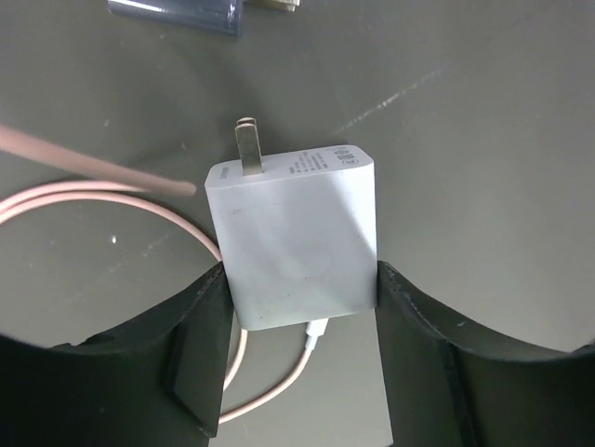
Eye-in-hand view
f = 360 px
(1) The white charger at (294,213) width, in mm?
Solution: about 52 mm
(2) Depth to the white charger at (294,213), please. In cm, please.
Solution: about 11.5 cm
